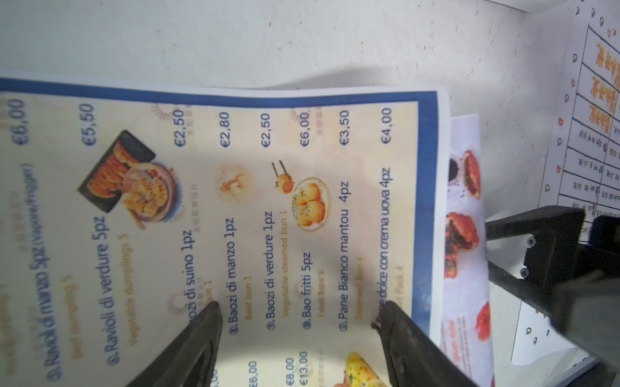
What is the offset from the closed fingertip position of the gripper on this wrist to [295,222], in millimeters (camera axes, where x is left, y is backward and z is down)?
(5, -7, -36)

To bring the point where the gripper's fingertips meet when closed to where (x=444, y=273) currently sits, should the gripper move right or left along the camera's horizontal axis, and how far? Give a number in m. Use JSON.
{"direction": "right", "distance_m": 0.068}

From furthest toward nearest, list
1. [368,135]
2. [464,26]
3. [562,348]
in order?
[562,348], [464,26], [368,135]

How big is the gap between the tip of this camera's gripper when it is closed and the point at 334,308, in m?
0.02

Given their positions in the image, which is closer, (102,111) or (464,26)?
(102,111)

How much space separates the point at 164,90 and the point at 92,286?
73 mm

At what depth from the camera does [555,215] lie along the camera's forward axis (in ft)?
0.43

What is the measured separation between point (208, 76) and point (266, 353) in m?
0.12

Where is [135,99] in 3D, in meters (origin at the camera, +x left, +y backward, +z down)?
(0.061, -0.078, -0.031)

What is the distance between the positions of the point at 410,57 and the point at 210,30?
0.10 metres

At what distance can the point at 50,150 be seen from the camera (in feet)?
0.23

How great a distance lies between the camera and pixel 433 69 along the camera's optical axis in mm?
125

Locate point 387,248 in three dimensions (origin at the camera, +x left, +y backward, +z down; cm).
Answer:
(-3.8, -10.2, 2.6)

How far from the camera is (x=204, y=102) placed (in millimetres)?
86

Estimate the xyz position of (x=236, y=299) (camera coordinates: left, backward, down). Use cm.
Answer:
(3.1, -9.7, 4.6)

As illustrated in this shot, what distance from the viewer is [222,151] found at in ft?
0.29

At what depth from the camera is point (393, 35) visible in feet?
0.37

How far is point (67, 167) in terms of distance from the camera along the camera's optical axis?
0.07 meters

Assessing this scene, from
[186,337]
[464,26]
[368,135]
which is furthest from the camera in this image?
[464,26]

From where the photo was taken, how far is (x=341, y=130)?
9.7 centimetres

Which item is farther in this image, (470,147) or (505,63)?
(505,63)

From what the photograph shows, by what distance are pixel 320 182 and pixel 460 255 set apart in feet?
0.26

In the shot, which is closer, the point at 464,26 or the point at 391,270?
the point at 391,270

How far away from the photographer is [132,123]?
7.9 cm

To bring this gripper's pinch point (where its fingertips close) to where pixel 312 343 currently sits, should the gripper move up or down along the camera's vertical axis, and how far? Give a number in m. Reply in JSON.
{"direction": "down", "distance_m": 0.022}

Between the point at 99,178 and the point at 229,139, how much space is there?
46 mm

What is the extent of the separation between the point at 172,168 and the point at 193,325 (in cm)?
5.5
